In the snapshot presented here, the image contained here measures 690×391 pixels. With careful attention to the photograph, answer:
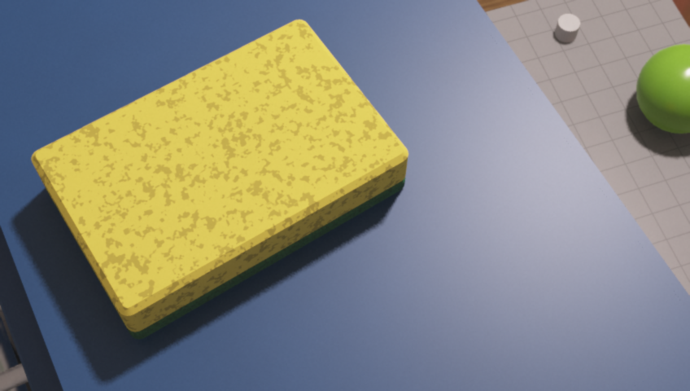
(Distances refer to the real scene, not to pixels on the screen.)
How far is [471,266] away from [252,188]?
0.273ft

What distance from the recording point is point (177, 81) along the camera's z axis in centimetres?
36.9

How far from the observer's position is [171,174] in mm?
350

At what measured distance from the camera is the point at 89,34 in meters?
0.410

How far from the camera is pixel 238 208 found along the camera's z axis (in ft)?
1.129

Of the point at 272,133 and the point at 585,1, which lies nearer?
the point at 272,133

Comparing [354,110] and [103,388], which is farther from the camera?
[354,110]

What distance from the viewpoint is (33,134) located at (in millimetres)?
386

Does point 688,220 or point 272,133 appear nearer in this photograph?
point 272,133

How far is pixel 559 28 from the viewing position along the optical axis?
0.864 meters

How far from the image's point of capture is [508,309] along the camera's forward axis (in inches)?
13.90

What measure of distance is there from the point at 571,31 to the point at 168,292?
611 mm

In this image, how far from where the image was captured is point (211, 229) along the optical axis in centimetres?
34.0

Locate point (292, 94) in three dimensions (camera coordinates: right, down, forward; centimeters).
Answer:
(-1.9, -3.7, 36.7)

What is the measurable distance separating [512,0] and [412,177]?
1630 millimetres

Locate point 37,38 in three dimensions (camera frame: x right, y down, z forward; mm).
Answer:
(-125, -64, 408)

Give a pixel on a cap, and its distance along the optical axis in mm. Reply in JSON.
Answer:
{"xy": [567, 28], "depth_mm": 861}
